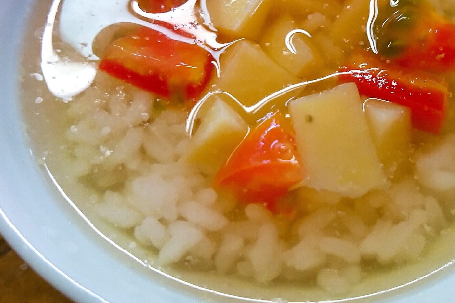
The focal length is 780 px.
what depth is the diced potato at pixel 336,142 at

~14.3 centimetres.

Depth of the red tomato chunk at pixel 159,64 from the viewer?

~15.1 centimetres.

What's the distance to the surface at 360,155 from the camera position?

~14.4 centimetres.

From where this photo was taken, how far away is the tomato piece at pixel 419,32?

~15.3 centimetres.

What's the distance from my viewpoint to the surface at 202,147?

~14.6 centimetres.

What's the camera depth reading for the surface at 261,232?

~14.5 centimetres.

